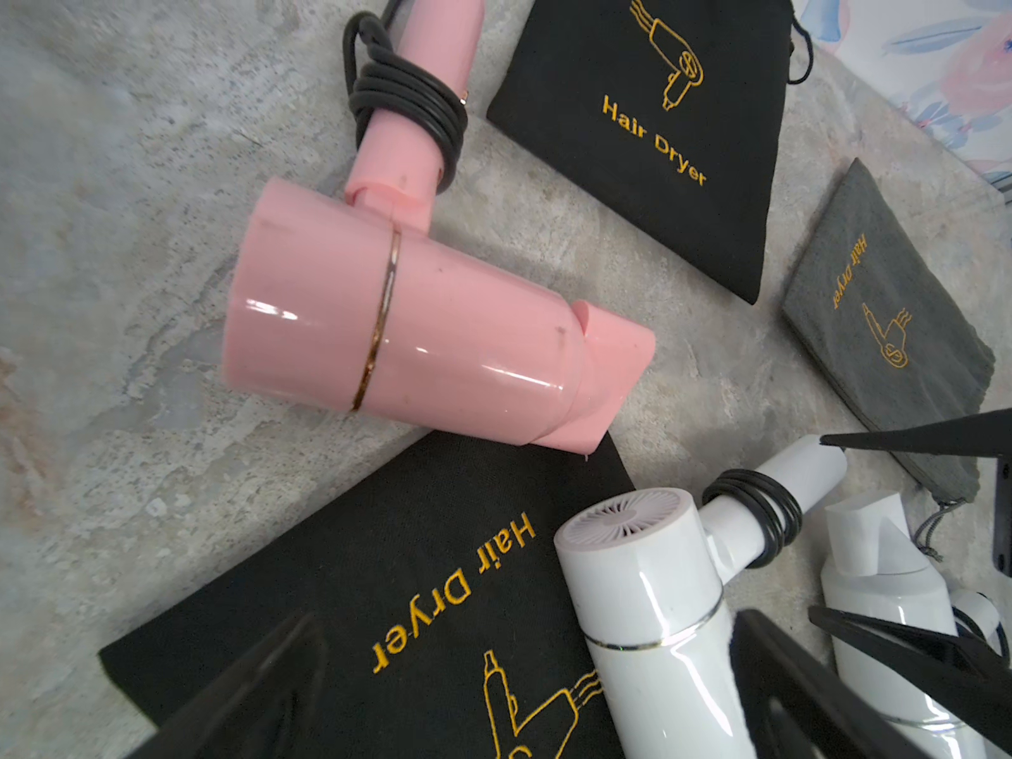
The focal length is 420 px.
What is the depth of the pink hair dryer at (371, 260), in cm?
14.3
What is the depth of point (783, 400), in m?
0.318
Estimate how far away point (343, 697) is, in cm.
16.9
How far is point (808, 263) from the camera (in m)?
0.340
